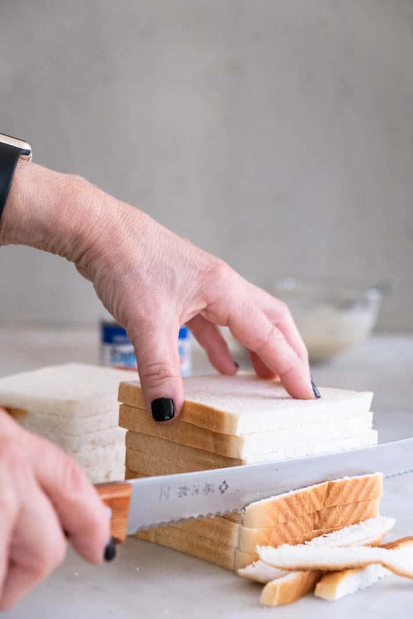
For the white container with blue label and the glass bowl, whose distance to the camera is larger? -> the glass bowl
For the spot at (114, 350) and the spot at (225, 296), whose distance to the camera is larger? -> the spot at (114, 350)
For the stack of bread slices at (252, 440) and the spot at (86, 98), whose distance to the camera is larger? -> the spot at (86, 98)
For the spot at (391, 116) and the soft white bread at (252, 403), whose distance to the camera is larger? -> the spot at (391, 116)
